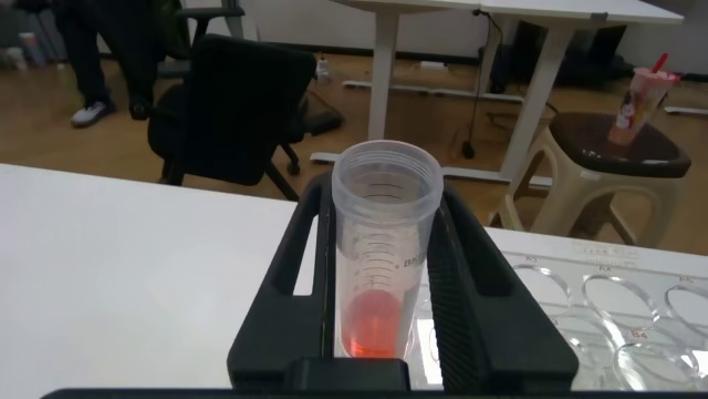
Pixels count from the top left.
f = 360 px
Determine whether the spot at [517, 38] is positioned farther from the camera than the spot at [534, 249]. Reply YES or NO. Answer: YES
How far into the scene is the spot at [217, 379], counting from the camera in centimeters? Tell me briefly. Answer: Roughly 20.1 cm.
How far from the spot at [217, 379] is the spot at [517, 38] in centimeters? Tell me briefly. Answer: ~277.6 cm
